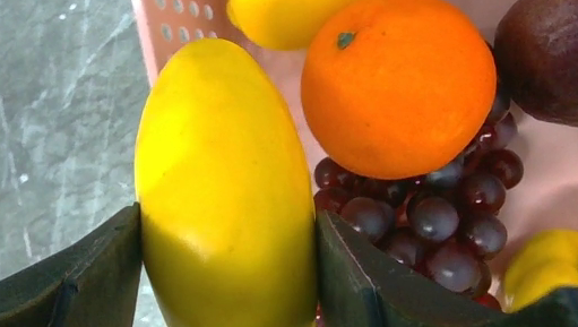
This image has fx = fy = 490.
pixel (3,164) depth estimate (inches): 13.8
true distance pixel (174,112) to pixel (518,295) (inches): 7.0
depth to pixel (518,295) (inches): 8.9
